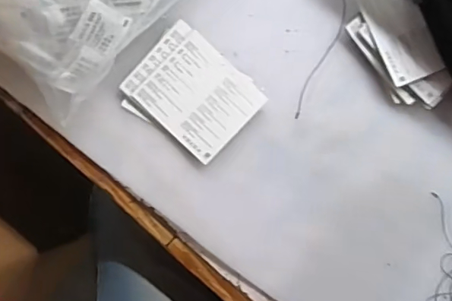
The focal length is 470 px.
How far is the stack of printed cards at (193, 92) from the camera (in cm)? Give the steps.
Endpoints: (146, 54), (236, 135)
Real span ≈ 11.8 cm
Apparent span = √((236 − 146)² + (135 − 54)²) = 121 px
Distance = focal length × real span ÷ apparent span = 470 × 11.8 ÷ 121 = 45.8 cm
